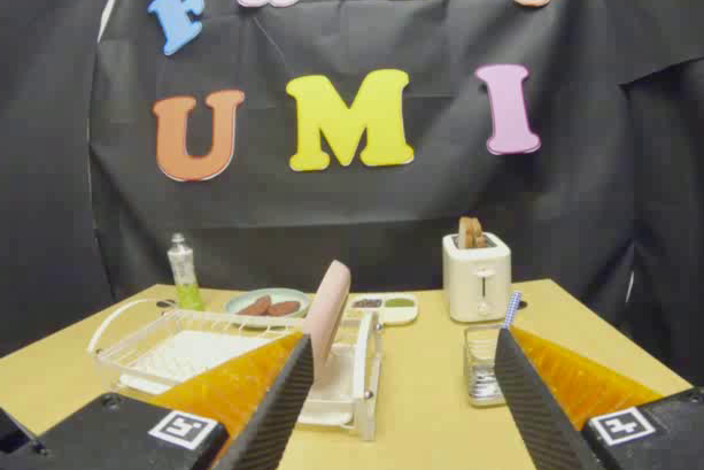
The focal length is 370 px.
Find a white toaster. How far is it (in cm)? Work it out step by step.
Pixel: (473, 267)
Opposite edges: (443, 277), (510, 277)
Size in the image = 510 − 443 = 67 px
True size ≈ 13.0 cm
Depth = focal length × true size ÷ size in the image = 370 × 13.0 ÷ 67 = 71.8 cm
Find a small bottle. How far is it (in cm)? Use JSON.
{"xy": [183, 270], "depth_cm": 71.5}
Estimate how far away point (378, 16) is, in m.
1.022
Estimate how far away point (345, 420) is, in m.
0.342
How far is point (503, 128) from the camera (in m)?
1.032
